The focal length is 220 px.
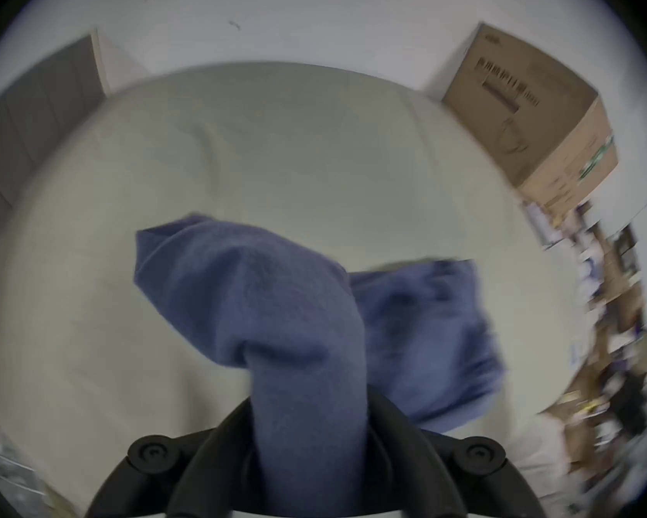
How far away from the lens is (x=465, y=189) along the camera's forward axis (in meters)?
0.39

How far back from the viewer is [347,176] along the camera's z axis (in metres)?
0.31

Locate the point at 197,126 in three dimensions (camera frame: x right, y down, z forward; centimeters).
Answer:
(-23.3, -25.3, 32.1)

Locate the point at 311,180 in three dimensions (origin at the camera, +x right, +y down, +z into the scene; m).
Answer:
(-0.016, -0.109, 0.292)

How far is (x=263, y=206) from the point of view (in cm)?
25.5

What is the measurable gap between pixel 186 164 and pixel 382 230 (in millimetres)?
300

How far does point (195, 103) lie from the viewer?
375 mm

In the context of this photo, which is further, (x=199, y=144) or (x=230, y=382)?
(x=199, y=144)

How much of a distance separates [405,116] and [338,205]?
1.487 feet

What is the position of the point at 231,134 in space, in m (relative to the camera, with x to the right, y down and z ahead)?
(-0.155, -0.216, 0.318)

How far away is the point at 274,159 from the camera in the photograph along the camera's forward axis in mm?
300

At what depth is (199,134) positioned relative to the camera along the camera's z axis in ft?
1.01

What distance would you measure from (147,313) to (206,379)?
0.297 ft

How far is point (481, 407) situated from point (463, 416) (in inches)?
0.81

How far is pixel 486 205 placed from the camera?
0.39 meters

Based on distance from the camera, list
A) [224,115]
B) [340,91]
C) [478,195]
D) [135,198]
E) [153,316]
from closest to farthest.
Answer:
[153,316] → [135,198] → [224,115] → [478,195] → [340,91]

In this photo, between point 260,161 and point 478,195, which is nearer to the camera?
point 260,161

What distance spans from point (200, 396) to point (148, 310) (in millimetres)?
101

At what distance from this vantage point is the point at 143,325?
0.16 metres

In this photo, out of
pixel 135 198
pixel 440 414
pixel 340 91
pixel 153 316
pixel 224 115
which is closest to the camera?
pixel 440 414

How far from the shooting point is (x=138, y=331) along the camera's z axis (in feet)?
0.52

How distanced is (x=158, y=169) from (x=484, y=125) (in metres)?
0.99

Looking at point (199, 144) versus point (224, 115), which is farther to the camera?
point (224, 115)
